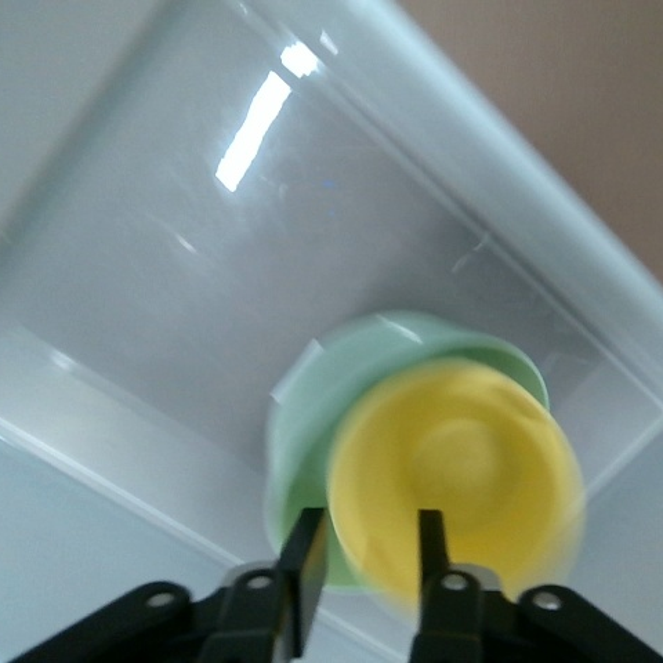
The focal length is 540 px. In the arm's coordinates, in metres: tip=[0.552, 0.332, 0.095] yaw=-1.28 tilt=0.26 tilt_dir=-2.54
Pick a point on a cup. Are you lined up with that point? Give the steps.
Cup: at (470, 477)
Going straight down, the gripper lands at: (371, 539)
Error right in the picture ~ 0.034 m
Error up in the picture ~ 0.009 m
Picture right, in the arm's axes = (cos(yaw), sin(yaw)) = (cos(-1.28), sin(-1.28)) = (0.287, -0.958)
Picture up, in the arm's axes = (-sin(yaw), cos(yaw)) = (0.958, 0.287)
Move = error right * picture right + error up * picture up = 0.034 * (0.287, -0.958) + 0.009 * (0.958, 0.287) = (0.018, -0.030) m
Target = tip + move = (0.552, 0.332) + (0.018, -0.030) = (0.570, 0.302) m
Length of the move = sqrt(0.018**2 + (-0.030)**2) = 0.035 m
Lined up (within 0.02 m)? 0.035 >= 0.02, so no
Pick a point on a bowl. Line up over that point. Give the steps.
Bowl: at (305, 413)
Going straight down, the gripper lands at: (371, 539)
Error right in the picture ~ -0.021 m
Error up in the picture ~ 0.027 m
Picture right, in the arm's axes = (cos(yaw), sin(yaw)) = (cos(-1.28), sin(-1.28)) = (0.287, -0.958)
Picture up, in the arm's axes = (-sin(yaw), cos(yaw)) = (0.958, 0.287)
Move = error right * picture right + error up * picture up = -0.021 * (0.287, -0.958) + 0.027 * (0.958, 0.287) = (0.020, 0.028) m
Target = tip + move = (0.552, 0.332) + (0.020, 0.028) = (0.572, 0.360) m
Length of the move = sqrt(0.020**2 + 0.028**2) = 0.034 m
Lined up already (within 0.02 m)? 0.034 >= 0.02, so no
